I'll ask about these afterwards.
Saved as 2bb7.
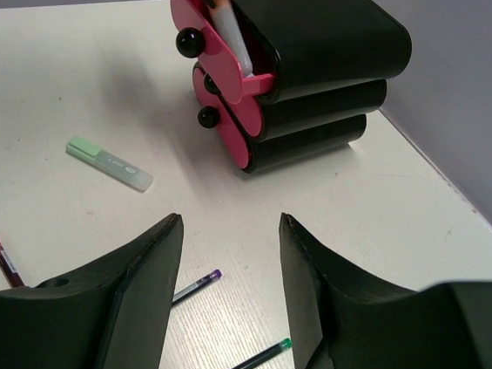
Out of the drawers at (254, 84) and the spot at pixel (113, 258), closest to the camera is the spot at pixel (113, 258).
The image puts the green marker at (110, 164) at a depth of 41.8 cm.
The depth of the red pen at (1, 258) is 33.6 cm.
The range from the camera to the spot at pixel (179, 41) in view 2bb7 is 35.1 cm.
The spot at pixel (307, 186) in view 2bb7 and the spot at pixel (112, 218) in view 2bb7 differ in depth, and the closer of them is the spot at pixel (112, 218) in view 2bb7.
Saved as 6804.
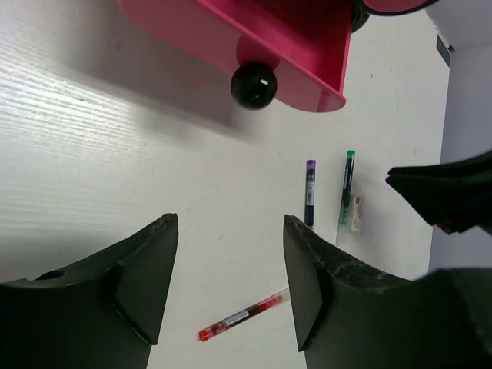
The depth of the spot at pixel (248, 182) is 32.5 cm.
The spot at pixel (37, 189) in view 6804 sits 20.1 cm from the camera.
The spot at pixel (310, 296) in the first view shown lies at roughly 8.3 cm from the camera.
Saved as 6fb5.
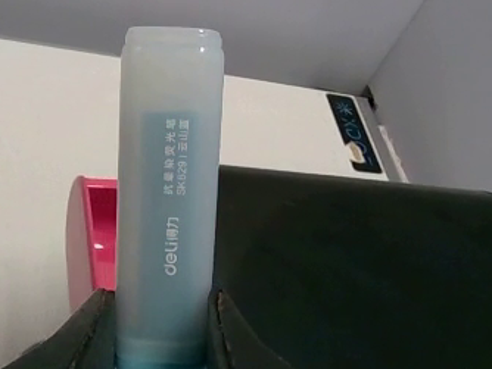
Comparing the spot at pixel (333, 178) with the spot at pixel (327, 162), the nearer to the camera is the spot at pixel (333, 178).
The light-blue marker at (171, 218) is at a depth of 13.0 cm.
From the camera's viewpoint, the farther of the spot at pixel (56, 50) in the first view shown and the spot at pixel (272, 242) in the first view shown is the spot at pixel (56, 50) in the first view shown.
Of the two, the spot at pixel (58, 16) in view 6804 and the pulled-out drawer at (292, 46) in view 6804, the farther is the pulled-out drawer at (292, 46) in view 6804.
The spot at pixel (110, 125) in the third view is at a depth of 50.1 cm.
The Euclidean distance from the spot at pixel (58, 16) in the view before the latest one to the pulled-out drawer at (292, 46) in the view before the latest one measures 17.4 cm.
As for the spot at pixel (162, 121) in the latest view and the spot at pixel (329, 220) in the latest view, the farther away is the spot at pixel (329, 220) in the latest view.
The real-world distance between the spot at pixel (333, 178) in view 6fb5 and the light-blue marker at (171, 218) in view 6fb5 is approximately 16.0 cm.
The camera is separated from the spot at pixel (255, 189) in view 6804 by 33.3 cm.
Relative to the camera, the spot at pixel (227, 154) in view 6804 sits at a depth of 30.5 cm.
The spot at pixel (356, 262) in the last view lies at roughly 24.3 cm from the camera.
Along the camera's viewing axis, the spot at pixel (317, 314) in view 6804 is 8.1 cm out.
